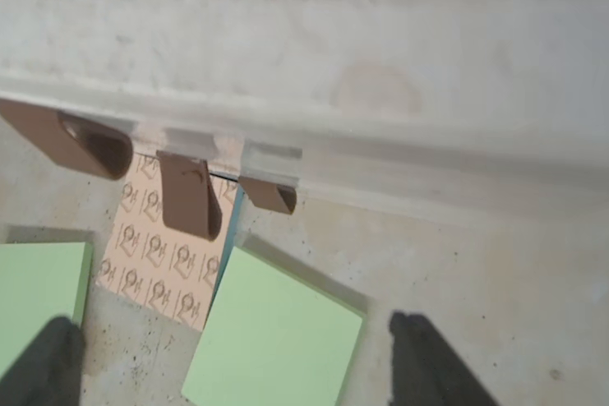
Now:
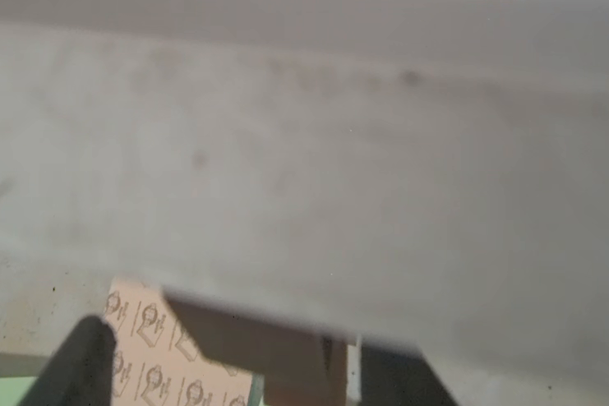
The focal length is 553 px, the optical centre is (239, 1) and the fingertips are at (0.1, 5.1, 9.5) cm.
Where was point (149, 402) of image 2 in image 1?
[152, 260]
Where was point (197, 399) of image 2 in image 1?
[185, 258]
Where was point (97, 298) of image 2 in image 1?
[118, 189]
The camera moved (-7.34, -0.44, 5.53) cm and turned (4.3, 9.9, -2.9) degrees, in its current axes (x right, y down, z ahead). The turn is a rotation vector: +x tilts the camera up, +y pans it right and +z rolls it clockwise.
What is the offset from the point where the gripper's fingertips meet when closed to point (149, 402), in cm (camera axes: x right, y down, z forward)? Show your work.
Same point in image 1: (152, 260)
Lens distortion: small
Without the rotation = (152, 260) rotated by (-4.3, -9.9, 2.9) degrees = (29, 319)
Parallax in x = 29 - 149 = -120 px
Pixels from centre = 29 - 239 = -210 px
Depth = (focal length * move right - pixels from centre * move ahead) / parallax = (553 * (-7.34) - (-210) * 5.53) / (-120) = (-4059.02 - (-1161.3)) / (-120) = -2897.72 / (-120) = 24.1 cm
Right of the camera: about -3.9 cm
Down from the camera: about 16.2 cm
Offset = (right, down, depth) - fingertips = (-3.9, 16.2, 24.1) - (0.1, 5.1, 9.5) = (-4.0, 11.1, 14.6) cm
Between the fingers? no
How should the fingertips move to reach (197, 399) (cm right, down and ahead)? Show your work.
Same point in image 1: (185, 258)
Lens distortion: small
Without the rotation = (185, 258) rotated by (-4.3, -9.9, 2.9) degrees = (66, 315)
Parallax in x = 66 - 197 = -131 px
Pixels from centre = 66 - 239 = -173 px
Depth = (focal length * move right - pixels from centre * move ahead) / parallax = (553 * (-7.34) - (-173) * 5.53) / (-131) = (-4059.02 - (-956.69)) / (-131) = -3102.33 / (-131) = 23.7 cm
Right of the camera: about -1.8 cm
Down from the camera: about 15.9 cm
Offset = (right, down, depth) - fingertips = (-1.8, 15.9, 23.7) - (0.1, 5.1, 9.5) = (-1.9, 10.8, 14.2) cm
Between the fingers? no
